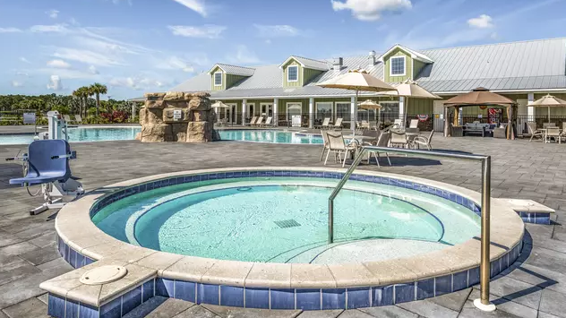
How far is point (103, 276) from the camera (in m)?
2.219
